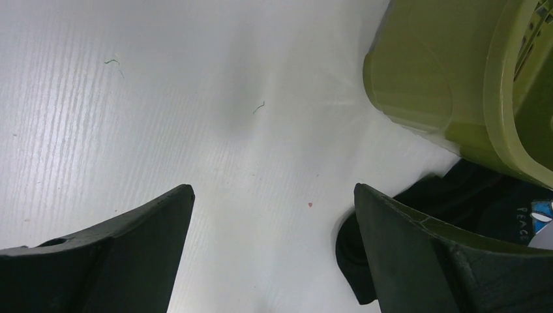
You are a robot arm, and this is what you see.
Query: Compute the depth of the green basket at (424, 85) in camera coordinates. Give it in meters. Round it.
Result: Maybe 0.22 meters.
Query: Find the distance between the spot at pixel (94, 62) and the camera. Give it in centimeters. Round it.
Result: Close to 23 centimeters.
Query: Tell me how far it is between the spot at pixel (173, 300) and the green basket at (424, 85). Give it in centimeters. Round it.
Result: Roughly 33 centimeters in a straight line.
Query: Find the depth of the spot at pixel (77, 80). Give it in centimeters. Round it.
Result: I'd estimate 23 centimeters.
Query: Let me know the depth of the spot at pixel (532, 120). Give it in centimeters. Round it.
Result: It's 35 centimeters away.
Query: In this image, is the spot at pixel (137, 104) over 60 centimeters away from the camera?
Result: no
